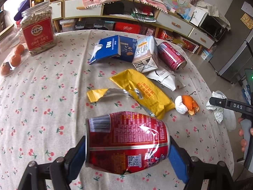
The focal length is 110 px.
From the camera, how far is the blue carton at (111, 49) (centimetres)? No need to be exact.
19 centimetres
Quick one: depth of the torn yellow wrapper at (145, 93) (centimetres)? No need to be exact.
20 centimetres
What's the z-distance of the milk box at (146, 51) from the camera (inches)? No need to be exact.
8 inches
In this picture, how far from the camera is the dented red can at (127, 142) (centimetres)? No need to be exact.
9 centimetres
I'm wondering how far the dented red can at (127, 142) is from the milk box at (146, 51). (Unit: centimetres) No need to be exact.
19 centimetres
